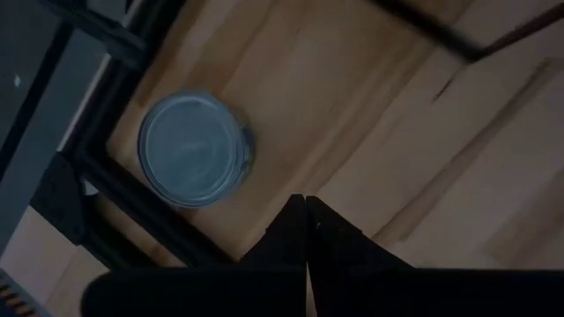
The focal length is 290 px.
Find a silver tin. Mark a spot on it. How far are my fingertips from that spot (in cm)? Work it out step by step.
Where the fingertips would meet: pixel (310, 210), depth ≈ 11.0 cm
Silver tin: pixel (189, 148), depth ≈ 21.8 cm
Ahead = object depth − fingertip depth = 21.8 − 11.0 = 10.8 cm
Right of the fingertips ≈ -8.3 cm
Down from the fingertips ≈ -2.9 cm
Distance = √(ahead² + right² + down²) = √(10.8² + (-8.3)² + (-2.9)²) = 13.9 cm
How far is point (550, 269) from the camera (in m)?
0.199
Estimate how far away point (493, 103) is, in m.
0.195
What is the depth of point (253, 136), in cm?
23.3
